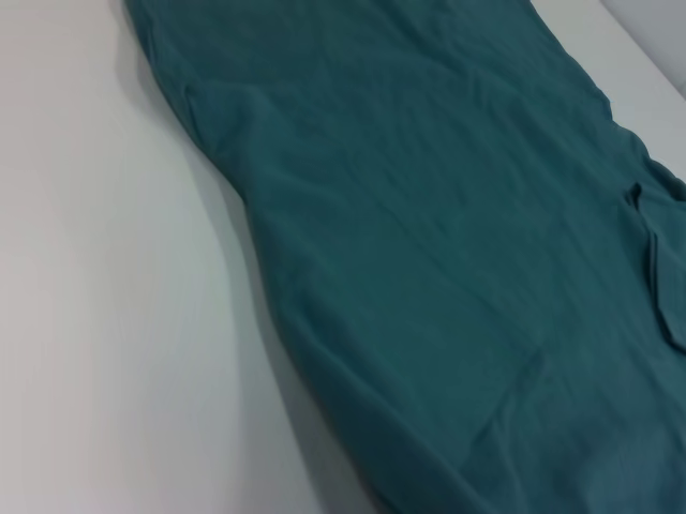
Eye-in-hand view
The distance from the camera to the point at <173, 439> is 8.2 in.
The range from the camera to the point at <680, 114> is 33.4 in.
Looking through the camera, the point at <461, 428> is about 10.8 in away.
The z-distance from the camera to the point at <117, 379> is 8.2 in.
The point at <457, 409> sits 11.0 in from the camera.
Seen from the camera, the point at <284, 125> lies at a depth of 13.2 in.
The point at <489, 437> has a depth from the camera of 11.0 in.
